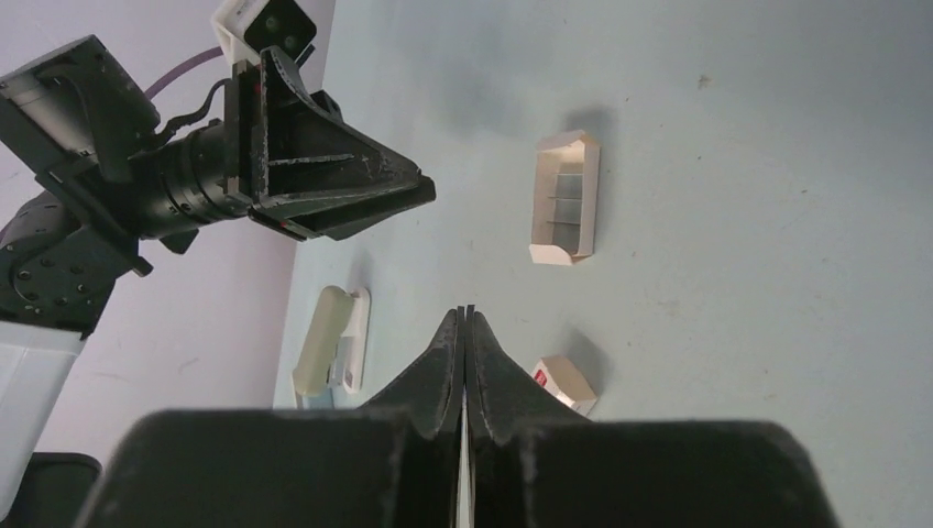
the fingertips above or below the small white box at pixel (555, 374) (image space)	above
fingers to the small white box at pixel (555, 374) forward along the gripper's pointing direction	2 cm
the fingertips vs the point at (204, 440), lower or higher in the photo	higher
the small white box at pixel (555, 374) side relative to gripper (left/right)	right
